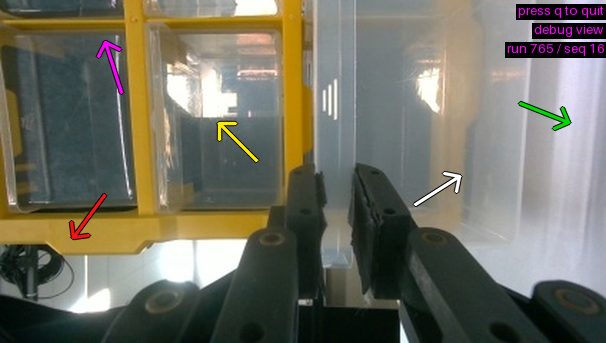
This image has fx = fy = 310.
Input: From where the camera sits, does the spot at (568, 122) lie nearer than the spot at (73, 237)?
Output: Yes.
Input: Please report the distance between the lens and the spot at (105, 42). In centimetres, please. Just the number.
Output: 19.3
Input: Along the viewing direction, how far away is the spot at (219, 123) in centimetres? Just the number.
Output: 20.5
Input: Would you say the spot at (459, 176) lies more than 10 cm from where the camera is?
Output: Yes.
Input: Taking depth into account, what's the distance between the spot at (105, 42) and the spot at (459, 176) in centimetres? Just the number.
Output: 23.0
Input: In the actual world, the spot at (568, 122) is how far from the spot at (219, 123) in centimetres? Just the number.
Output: 18.2
